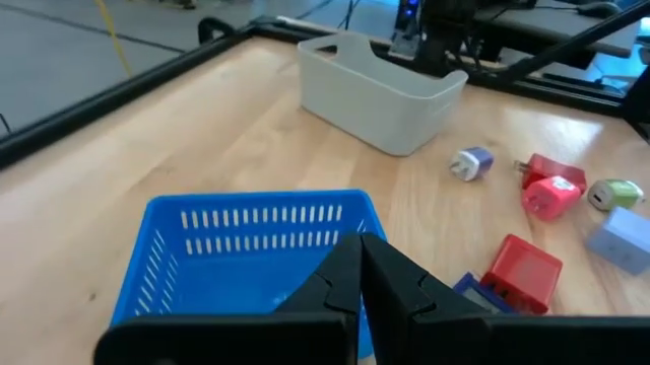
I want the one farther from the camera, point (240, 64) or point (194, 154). That's point (240, 64).
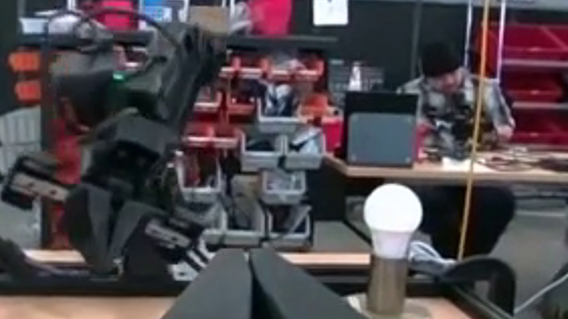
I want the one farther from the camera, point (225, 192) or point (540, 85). That's point (540, 85).
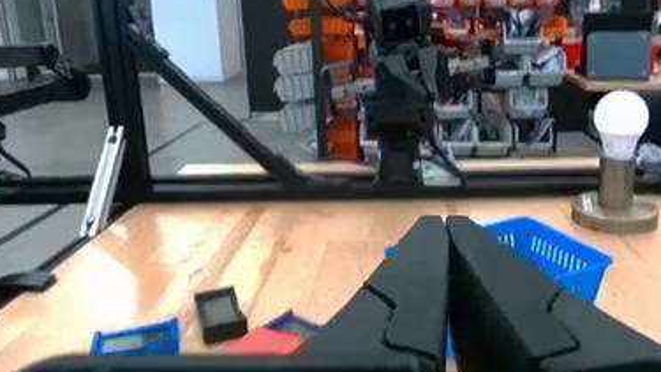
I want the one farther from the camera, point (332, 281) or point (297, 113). That's point (297, 113).
